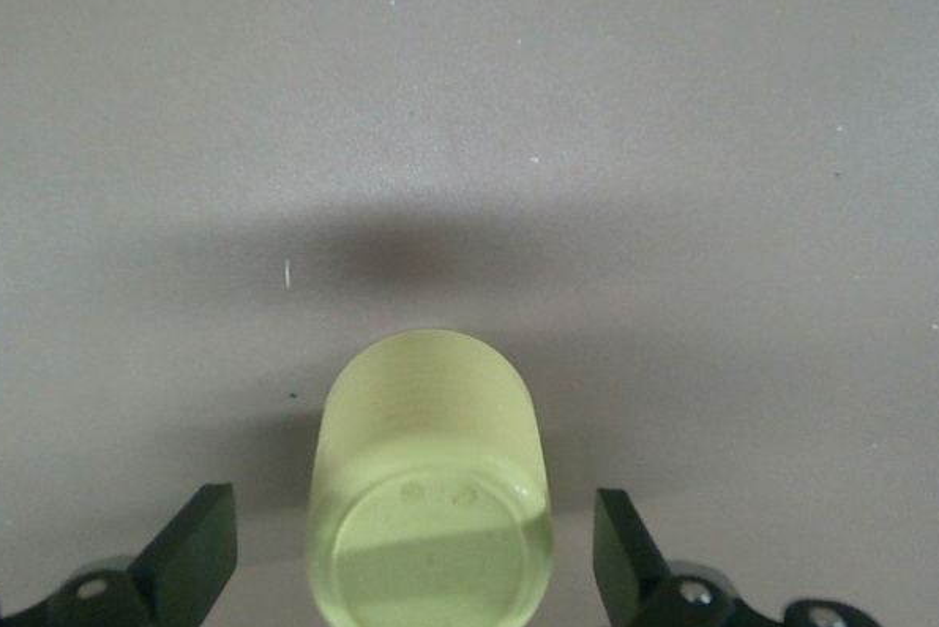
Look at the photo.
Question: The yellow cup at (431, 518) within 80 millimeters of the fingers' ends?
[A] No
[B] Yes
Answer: B

